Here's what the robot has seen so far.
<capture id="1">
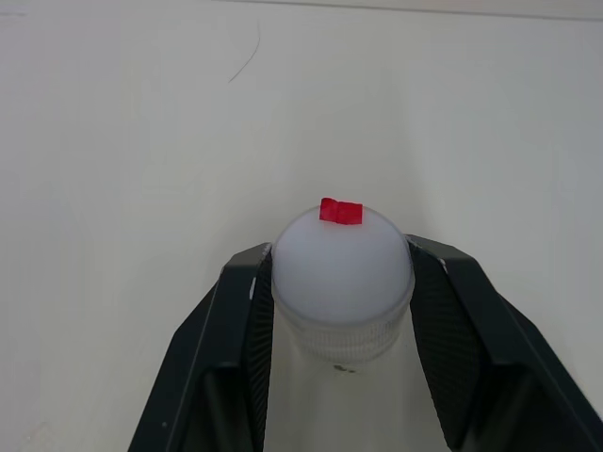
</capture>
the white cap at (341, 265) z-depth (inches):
3.3
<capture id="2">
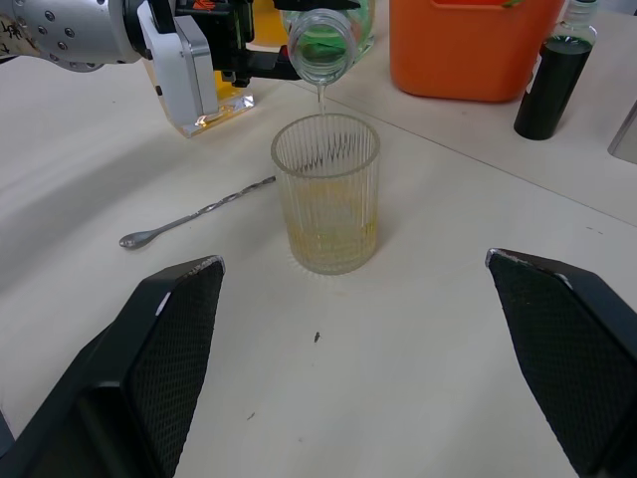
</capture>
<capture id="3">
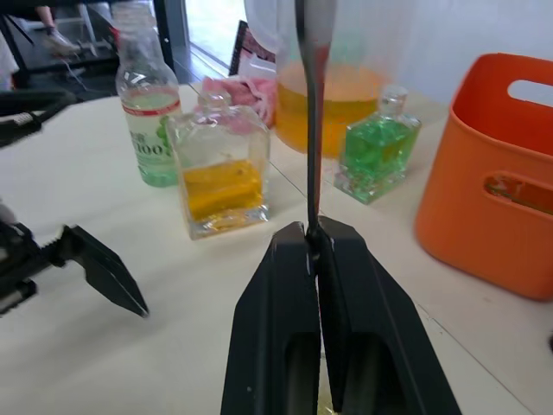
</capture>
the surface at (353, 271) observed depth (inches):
2.7
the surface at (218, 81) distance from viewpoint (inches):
23.1
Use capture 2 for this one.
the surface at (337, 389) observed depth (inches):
9.3
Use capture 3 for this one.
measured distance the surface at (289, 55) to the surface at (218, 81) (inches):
6.7
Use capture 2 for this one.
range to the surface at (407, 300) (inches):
10.8
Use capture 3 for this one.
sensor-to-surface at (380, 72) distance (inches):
17.6
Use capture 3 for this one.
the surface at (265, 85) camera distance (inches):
23.2
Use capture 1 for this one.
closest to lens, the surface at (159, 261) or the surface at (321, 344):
surface at (321, 344)
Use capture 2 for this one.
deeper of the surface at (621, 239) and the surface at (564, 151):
surface at (564, 151)
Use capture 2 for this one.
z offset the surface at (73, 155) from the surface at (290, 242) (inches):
4.6
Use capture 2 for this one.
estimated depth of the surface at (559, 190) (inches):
13.2
